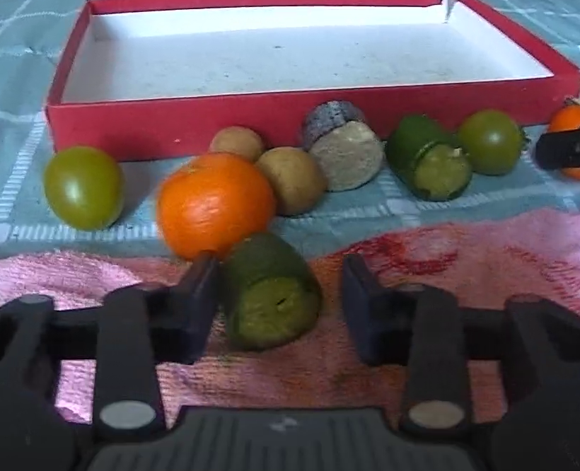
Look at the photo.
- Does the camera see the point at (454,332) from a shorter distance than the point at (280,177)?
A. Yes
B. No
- A
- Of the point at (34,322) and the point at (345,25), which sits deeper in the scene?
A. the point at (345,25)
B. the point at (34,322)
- A
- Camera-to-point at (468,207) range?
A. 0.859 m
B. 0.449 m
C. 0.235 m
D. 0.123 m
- C
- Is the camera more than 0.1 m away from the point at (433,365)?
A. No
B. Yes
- A
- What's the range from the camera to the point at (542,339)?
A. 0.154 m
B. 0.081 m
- B
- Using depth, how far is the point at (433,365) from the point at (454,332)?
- 0.012 m
